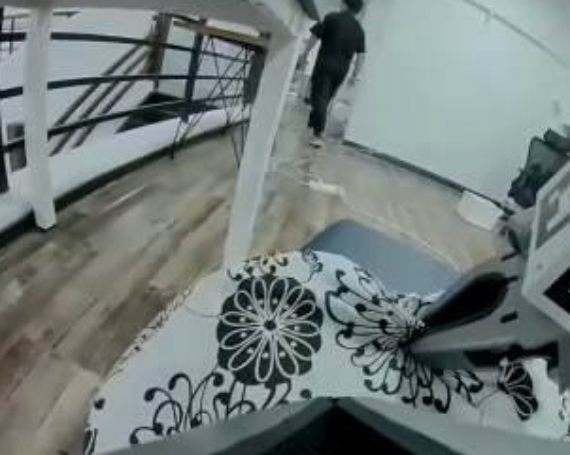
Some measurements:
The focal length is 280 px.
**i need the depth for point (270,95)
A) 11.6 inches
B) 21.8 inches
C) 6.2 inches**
B

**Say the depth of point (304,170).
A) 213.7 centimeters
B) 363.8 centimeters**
A

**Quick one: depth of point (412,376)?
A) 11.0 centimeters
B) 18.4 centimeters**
B

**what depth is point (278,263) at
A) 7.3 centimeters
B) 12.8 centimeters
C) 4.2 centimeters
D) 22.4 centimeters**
D

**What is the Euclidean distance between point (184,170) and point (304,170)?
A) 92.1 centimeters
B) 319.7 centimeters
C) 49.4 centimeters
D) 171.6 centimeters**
A

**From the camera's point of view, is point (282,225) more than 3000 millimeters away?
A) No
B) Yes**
A

